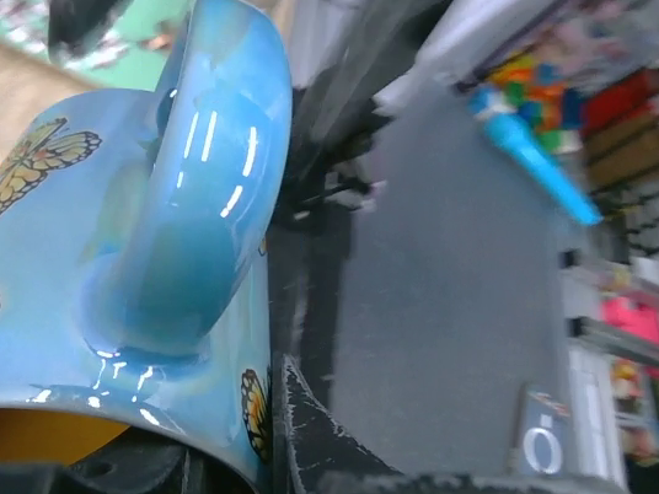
**If you numbered the blue mug at (76, 332) and the handle at (221, 98) from left to right, which would get number 1: the handle at (221, 98) or the blue mug at (76, 332)?
a: the blue mug b: the handle**
a

**Scanning the image left to right, which of the handle at (221, 98) or the blue mug at (76, 332) would the arm reach last?
a: the handle b: the blue mug**
a

